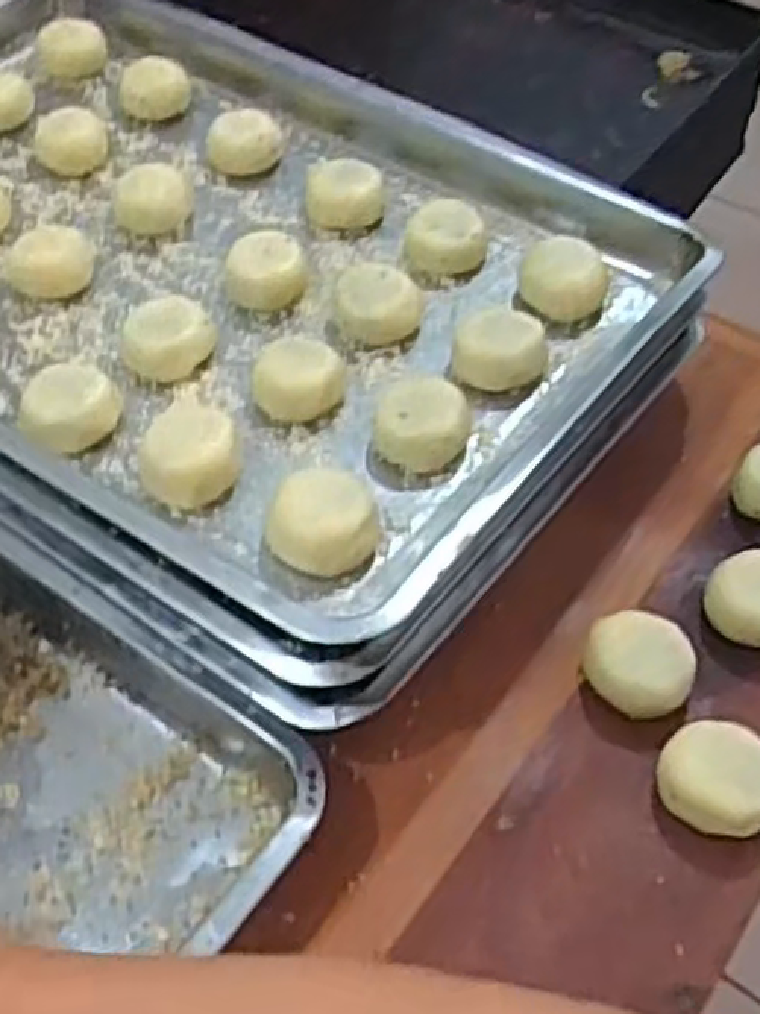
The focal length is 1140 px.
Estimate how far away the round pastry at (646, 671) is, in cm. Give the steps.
Edges: (581, 664), (697, 664)
True span: about 6.0 cm
Span in pixels = 697 - 581 = 116 px
Depth = focal length * true span / span in pixels = 1140 * 6.0 / 116 = 59.0 cm
